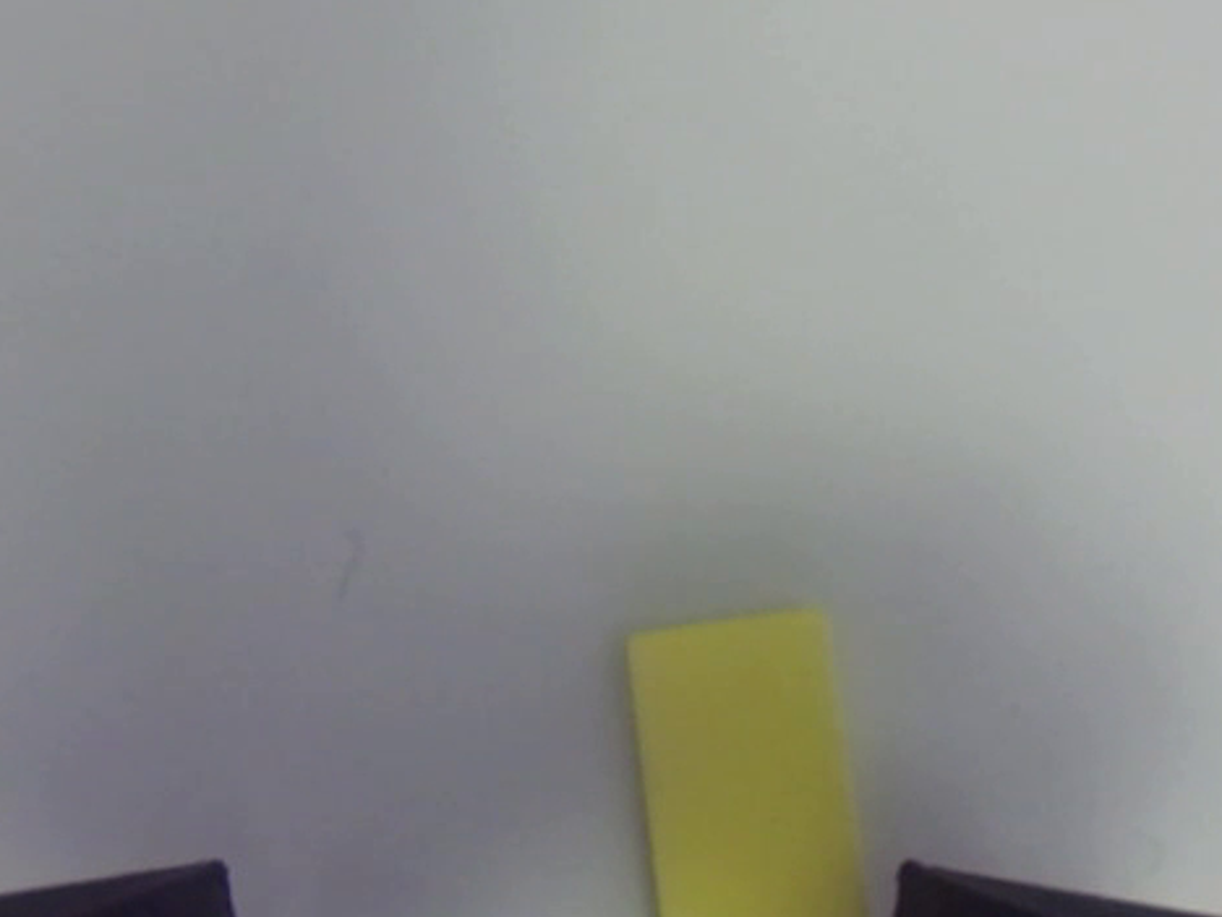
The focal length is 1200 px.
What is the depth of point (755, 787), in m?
0.12
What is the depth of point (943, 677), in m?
0.13
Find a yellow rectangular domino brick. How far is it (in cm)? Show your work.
Position in the image: (735, 675)
Edge pixels: (647, 831), (852, 806)
Size in the image = sqrt((852 - 647)^2 + (831 - 806)^2) = 207 px
True size ≈ 2.1 cm
Distance from the camera = focal length * true size / size in the image = 1200 * 2.1 / 207 = 12.2 cm
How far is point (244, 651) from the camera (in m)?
0.14
